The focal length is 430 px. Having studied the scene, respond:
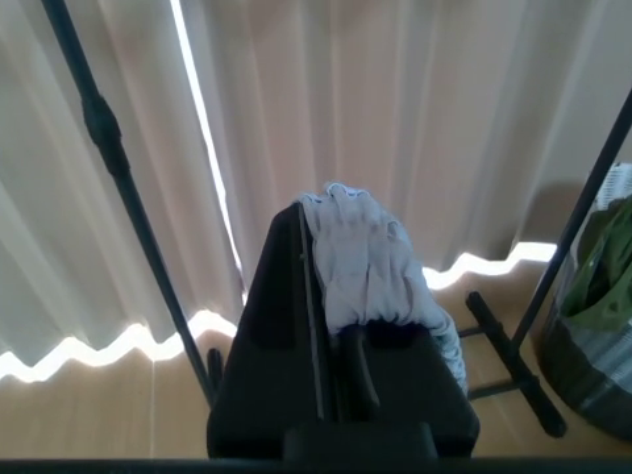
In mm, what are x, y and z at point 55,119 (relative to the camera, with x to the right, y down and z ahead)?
(-441, -200, 682)

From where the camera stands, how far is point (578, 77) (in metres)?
0.92

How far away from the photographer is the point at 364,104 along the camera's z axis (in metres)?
0.84

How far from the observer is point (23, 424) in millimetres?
989

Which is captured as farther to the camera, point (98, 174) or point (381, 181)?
point (381, 181)

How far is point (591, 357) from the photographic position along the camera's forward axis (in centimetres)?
87.9

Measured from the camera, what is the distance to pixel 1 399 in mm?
1033

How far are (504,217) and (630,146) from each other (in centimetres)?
33.3

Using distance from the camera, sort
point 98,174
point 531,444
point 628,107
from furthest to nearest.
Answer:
1. point 531,444
2. point 98,174
3. point 628,107

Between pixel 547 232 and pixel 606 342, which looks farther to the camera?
pixel 547 232

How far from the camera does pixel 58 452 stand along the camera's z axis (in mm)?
945

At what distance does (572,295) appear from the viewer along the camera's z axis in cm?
75.6

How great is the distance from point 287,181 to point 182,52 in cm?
34.0

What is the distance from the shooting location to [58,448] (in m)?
0.95

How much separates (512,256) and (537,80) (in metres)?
0.55

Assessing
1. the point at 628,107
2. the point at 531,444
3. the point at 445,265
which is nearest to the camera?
the point at 628,107

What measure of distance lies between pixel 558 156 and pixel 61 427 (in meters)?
1.38

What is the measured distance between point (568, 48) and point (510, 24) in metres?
0.16

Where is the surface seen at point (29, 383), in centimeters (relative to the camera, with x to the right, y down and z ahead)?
(-76.5, 39.3, 106.3)

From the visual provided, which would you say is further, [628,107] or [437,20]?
[437,20]

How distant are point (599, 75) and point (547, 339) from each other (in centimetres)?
58.8

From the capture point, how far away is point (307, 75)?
0.75 m

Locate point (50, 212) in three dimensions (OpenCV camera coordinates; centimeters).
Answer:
(-53.7, -4.9, 81.4)
